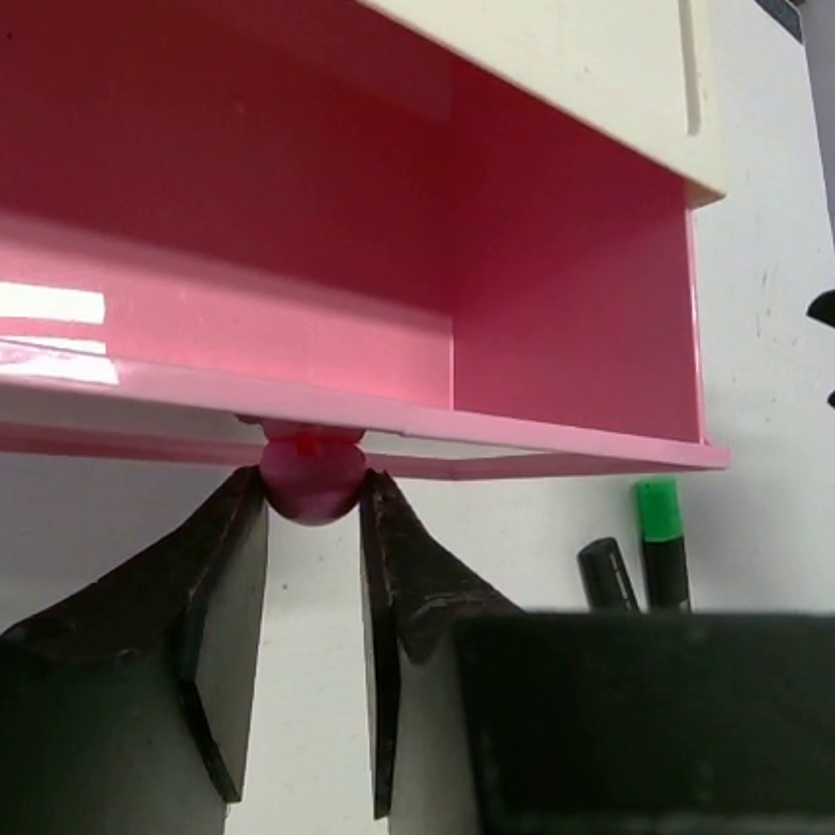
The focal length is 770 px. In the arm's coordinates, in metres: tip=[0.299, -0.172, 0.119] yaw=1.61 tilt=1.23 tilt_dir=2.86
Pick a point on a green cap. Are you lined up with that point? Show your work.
Green cap: pixel (654, 493)
Going straight down, the gripper lands at: (313, 488)
Error right in the picture ≈ 0.302 m
Error up in the picture ≈ 0.027 m
Picture right, in the arm's axes = (cos(yaw), sin(yaw)) = (cos(1.61), sin(1.61)) = (-0.039, 0.999)
Picture up, in the arm's axes = (-sin(yaw), cos(yaw)) = (-0.999, -0.039)
Move = error right × picture right + error up × picture up = 0.302 × (-0.039, 0.999) + 0.027 × (-0.999, -0.039) = (-0.039, 0.301) m
Target = tip + move = (0.299, -0.172) + (-0.039, 0.301) = (0.260, 0.129) m
Length of the move = √((-0.039)² + 0.301²) = 0.304 m
Lined up (within 0.02 m)? 0.304 ≥ 0.02, so no
